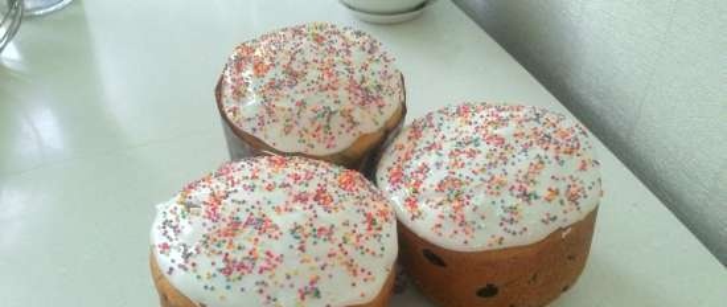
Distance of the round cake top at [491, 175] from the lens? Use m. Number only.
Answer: 0.630
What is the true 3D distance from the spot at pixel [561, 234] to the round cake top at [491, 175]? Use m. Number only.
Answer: 0.052
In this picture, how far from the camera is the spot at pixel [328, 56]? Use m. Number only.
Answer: 0.715
